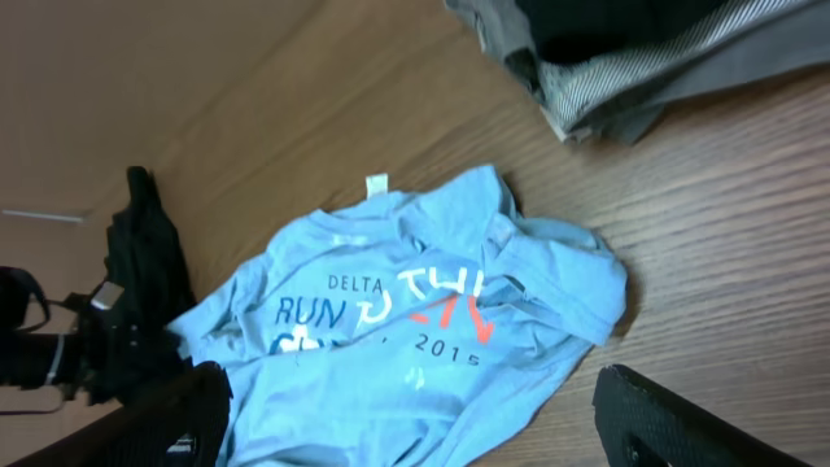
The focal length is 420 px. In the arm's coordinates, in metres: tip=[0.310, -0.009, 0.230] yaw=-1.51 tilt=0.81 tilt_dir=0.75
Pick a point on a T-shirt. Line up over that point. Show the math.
T-shirt: at (419, 309)
Where the gripper would land: (598, 332)
Offset right in the picture ~ -0.158 m
Offset up in the picture ~ 0.013 m
Picture right, in the arm's axes = (cos(yaw), sin(yaw)) = (cos(-1.51), sin(-1.51)) = (0.061, -0.998)
Picture up, in the arm's axes = (-sin(yaw), cos(yaw)) = (0.998, 0.061)
Move = offset right * picture right + offset up * picture up = -0.158 * (0.061, -0.998) + 0.013 * (0.998, 0.061) = (0.003, 0.158) m
New position = tip + move = (0.310, -0.009) + (0.003, 0.158) = (0.313, 0.149) m
Length of the move = sqrt(0.003**2 + 0.158**2) = 0.158 m
Already lined up (within 0.02 m)? 0.158 >= 0.02, so no
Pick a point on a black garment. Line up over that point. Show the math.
Black garment: at (580, 27)
Where the gripper would land: (598, 332)
Offset right in the picture ~ 0.020 m, ignoring height (the point only appears left of the landing spot because of the viewpoint)
Offset up in the picture ~ 0.156 m
Picture right, in the arm's axes = (cos(yaw), sin(yaw)) = (cos(-1.51), sin(-1.51)) = (0.061, -0.998)
Picture up, in the arm's axes = (-sin(yaw), cos(yaw)) = (0.998, 0.061)
Move = offset right * picture right + offset up * picture up = 0.020 * (0.061, -0.998) + 0.156 * (0.998, 0.061) = (0.157, -0.010) m
New position = tip + move = (0.310, -0.009) + (0.157, -0.010) = (0.467, -0.019) m
Length of the move = sqrt(0.157**2 + (-0.010)**2) = 0.157 m
Already lined up (within 0.02 m)? 0.157 >= 0.02, so no
